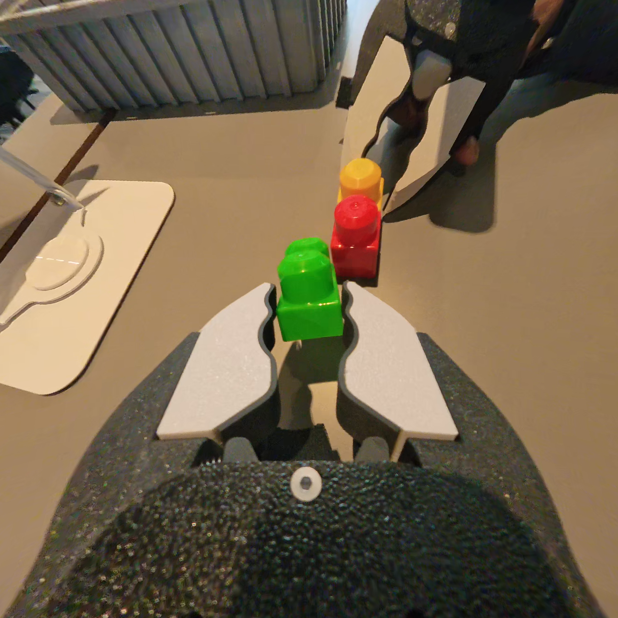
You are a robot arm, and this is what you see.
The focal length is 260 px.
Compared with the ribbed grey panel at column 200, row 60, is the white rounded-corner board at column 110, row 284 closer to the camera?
yes
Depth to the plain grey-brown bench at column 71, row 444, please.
The distance from the camera to the plain grey-brown bench at column 71, row 444 is 18.7 cm.
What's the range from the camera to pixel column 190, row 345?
By my estimate, pixel column 190, row 345 is 9.2 cm from the camera.
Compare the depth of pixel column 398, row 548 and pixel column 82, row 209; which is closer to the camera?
Between pixel column 398, row 548 and pixel column 82, row 209, the one more in the foreground is pixel column 398, row 548.
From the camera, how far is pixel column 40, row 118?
Seen from the camera, pixel column 40, row 118 lies at a depth of 40.3 cm.
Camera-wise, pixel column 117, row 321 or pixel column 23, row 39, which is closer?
Looking at pixel column 117, row 321 and pixel column 23, row 39, the camera sits closer to pixel column 117, row 321.
